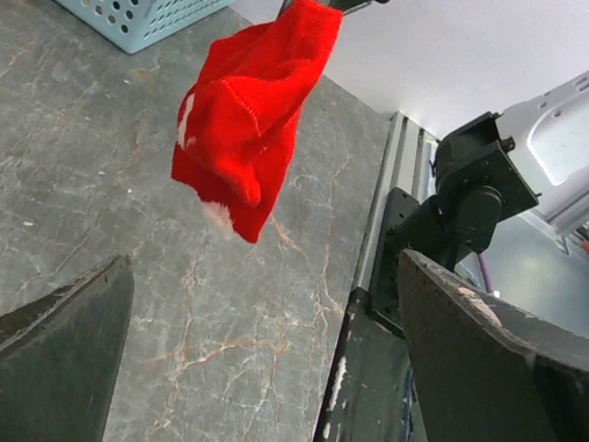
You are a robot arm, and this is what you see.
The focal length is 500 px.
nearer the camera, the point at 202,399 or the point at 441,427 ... the point at 441,427
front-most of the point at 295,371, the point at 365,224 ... the point at 295,371
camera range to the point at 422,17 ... 65.4 centimetres
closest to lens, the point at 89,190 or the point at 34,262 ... the point at 34,262
